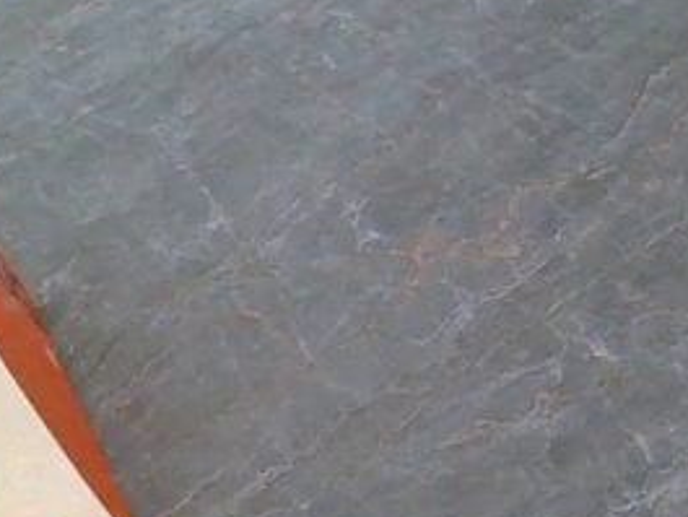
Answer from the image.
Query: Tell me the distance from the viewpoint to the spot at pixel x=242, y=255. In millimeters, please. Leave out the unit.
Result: 407
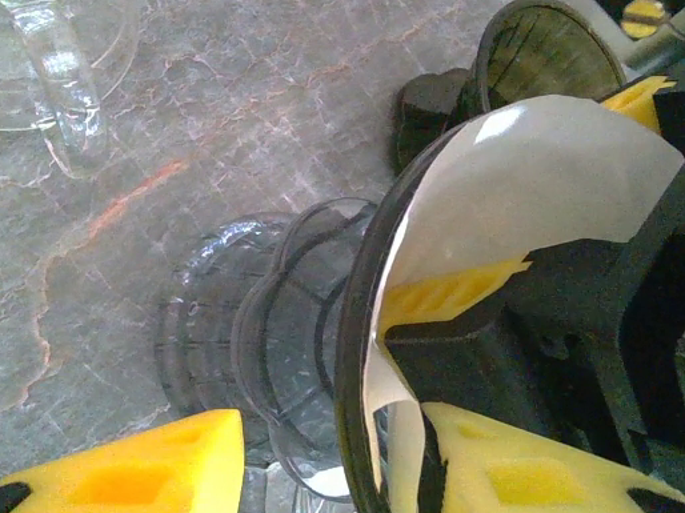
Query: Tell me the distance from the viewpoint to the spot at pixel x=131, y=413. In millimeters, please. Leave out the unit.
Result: 222
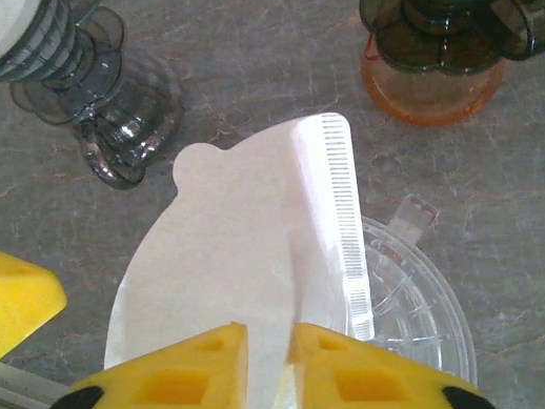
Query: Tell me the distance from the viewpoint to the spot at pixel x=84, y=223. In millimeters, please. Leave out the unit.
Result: 377
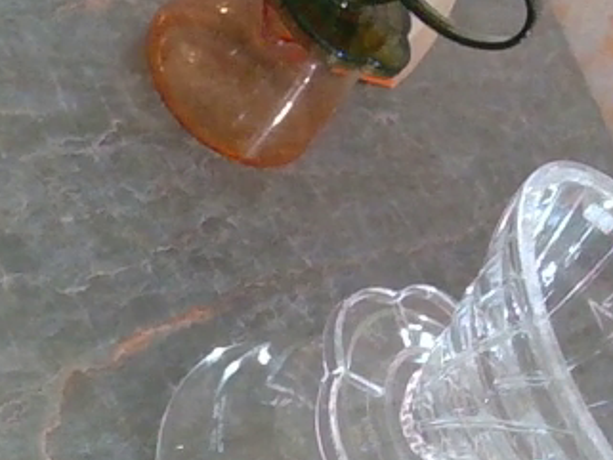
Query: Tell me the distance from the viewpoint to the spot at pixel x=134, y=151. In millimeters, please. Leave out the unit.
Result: 343
